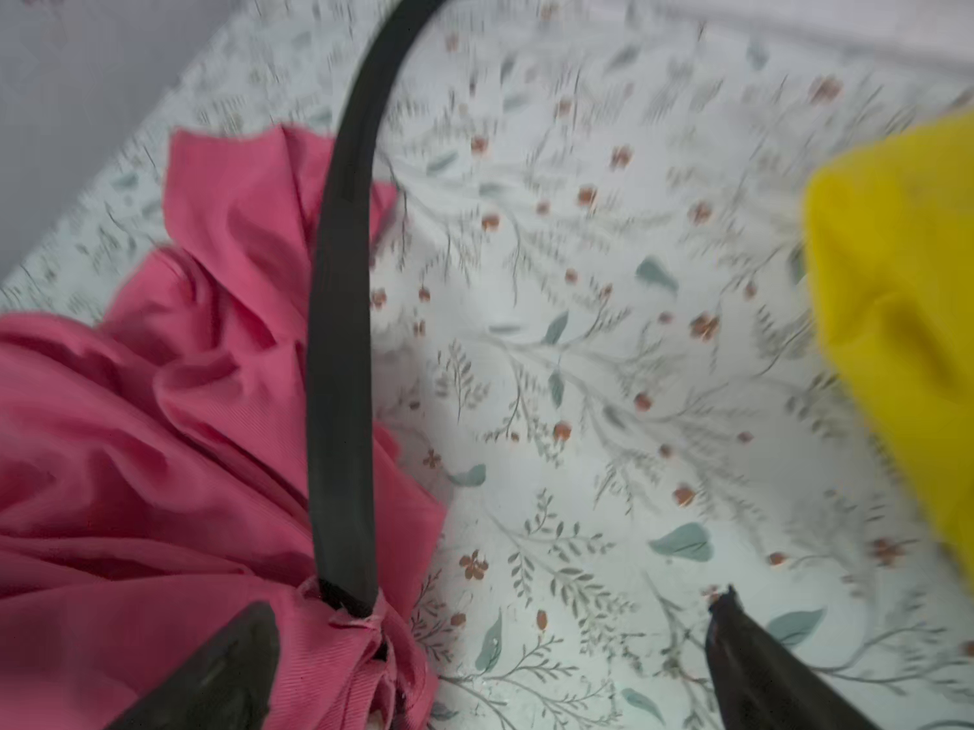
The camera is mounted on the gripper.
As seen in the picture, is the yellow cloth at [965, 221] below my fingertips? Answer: No.
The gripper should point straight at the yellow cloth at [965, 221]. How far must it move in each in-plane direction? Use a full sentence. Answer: The lateral and vertical move bringing the gripper in line with the yellow cloth at [965, 221] is 232 mm right and 58 mm up.
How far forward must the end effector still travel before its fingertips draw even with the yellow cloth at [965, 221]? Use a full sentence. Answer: In the gripper's forward direction, the gap from the tips to the yellow cloth at [965, 221] measures 166 mm.
